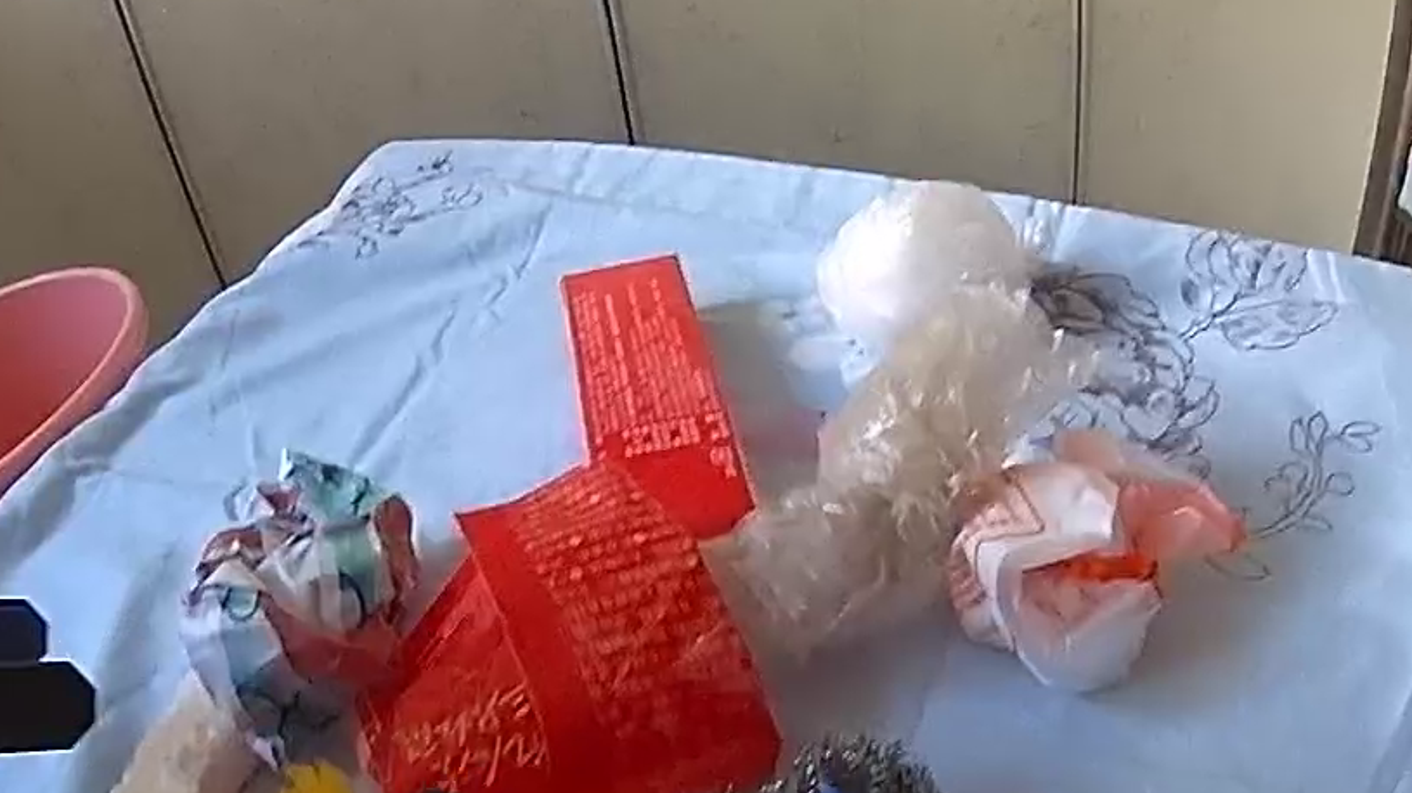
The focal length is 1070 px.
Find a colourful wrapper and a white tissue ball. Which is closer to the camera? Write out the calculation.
Colourful wrapper: at (291, 610), depth ≈ 23.8 cm
White tissue ball: at (917, 243), depth ≈ 30.0 cm
Comparison: 23.8 < 30.0
Closer to the camera: colourful wrapper
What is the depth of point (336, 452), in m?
0.350
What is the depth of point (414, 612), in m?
0.280
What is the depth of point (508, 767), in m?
0.199
